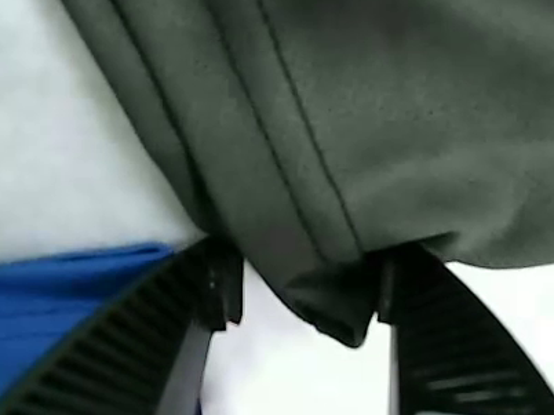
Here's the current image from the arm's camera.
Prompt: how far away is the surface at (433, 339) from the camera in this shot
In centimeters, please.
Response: 9.6cm, roughly.

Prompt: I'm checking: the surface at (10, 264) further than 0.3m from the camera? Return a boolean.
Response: false

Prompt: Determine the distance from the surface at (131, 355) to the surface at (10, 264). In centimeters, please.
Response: About 3.7cm apart.

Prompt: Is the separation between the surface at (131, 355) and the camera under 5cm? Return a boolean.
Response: false

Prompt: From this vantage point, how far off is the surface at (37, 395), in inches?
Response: I'd estimate 3.4in.

